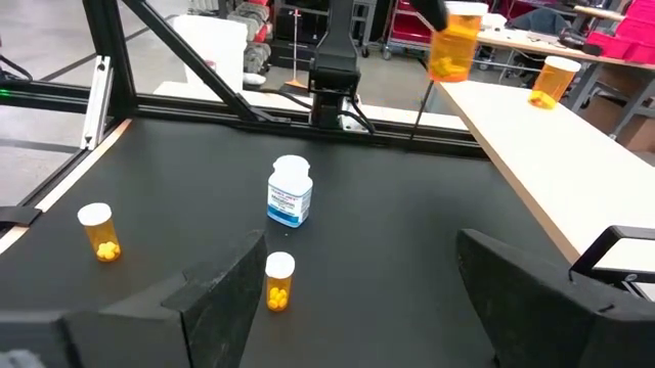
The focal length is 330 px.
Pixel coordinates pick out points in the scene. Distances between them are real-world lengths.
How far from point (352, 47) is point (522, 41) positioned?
2.376m

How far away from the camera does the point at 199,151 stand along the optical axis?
20.87 inches

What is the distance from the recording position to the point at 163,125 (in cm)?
57.9

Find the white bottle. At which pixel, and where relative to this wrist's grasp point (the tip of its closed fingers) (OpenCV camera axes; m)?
(289, 191), offset (-0.058, -0.011, 0.286)

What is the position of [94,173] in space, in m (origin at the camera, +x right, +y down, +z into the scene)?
(-0.327, -0.017, 0.456)

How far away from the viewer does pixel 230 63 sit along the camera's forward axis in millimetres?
2197

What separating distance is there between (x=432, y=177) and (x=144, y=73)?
2.930 metres

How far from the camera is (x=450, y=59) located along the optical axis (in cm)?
30.9

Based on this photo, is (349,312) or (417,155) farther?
(417,155)

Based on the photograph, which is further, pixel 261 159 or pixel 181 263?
pixel 261 159

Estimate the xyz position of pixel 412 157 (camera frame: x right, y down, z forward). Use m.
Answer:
(0.156, -0.051, 0.617)

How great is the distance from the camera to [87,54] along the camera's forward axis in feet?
9.499

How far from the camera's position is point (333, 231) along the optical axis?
43.4 cm

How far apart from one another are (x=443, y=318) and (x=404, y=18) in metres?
4.345

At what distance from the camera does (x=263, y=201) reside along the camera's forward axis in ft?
1.511

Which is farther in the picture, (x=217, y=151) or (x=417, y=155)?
(x=417, y=155)

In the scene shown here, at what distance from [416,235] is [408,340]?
15.6cm

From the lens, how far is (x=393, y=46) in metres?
4.252
